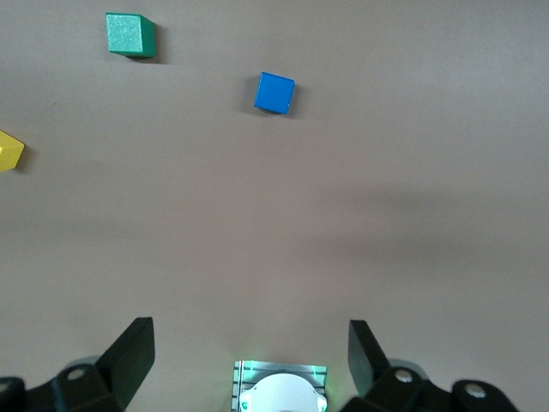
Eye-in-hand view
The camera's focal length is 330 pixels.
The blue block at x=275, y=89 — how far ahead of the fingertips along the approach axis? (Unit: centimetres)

Roughly 33.9 centimetres.

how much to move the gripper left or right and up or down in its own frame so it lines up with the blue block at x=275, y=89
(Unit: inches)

0.5 inches to the right and 7.5 inches up.

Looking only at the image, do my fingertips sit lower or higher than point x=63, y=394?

Higher.

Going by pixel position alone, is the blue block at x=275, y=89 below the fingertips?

No.

